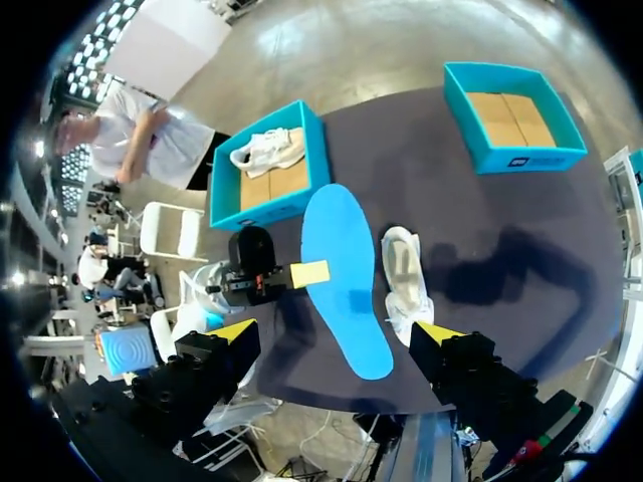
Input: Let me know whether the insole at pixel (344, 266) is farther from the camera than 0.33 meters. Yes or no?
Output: No.
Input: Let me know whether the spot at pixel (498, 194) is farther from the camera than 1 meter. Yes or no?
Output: No.
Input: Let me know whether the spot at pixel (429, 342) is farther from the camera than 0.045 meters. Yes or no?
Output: Yes.
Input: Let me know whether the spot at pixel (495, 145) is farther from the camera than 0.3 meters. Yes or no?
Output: Yes.
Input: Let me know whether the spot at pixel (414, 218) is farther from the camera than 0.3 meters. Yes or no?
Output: Yes.
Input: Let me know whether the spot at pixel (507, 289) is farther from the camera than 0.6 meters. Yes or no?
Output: No.
